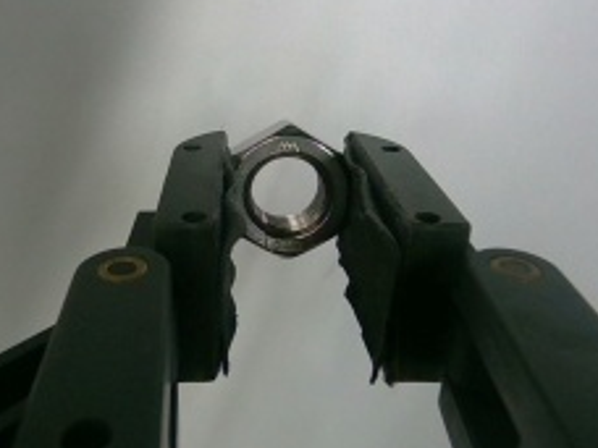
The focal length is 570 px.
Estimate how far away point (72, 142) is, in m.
0.14
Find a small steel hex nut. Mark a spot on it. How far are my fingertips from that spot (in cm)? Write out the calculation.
Where the fingertips would meet: pixel (300, 214), depth: about 11.2 cm
Small steel hex nut: pixel (284, 234), depth: about 9.7 cm
Forward = object depth - fingertip depth = 9.7 - 11.2 = -1.5 cm
Right of the fingertips: about -0.4 cm
Down from the fingertips: about 0.3 cm
Straight-line distance = sqrt(forward^2 + right^2 + down^2) = sqrt((-1.5)^2 + (-0.4)^2 + 0.3^2) = 1.6 cm
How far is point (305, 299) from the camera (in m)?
0.15
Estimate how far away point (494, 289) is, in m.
0.07
